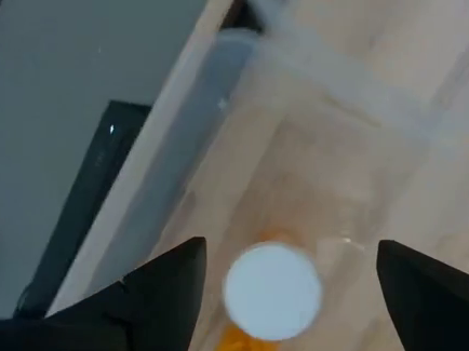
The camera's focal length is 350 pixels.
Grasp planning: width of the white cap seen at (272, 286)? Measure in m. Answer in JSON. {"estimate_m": 0.042}
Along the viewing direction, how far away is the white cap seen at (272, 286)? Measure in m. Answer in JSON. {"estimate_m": 0.151}
